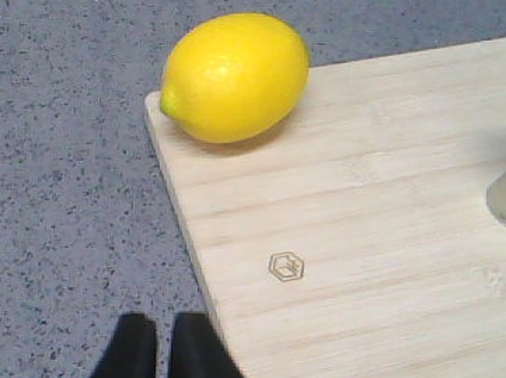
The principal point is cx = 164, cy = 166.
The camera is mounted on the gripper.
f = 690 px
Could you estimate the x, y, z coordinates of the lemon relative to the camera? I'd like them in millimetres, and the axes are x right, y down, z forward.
(35, -44, 344)
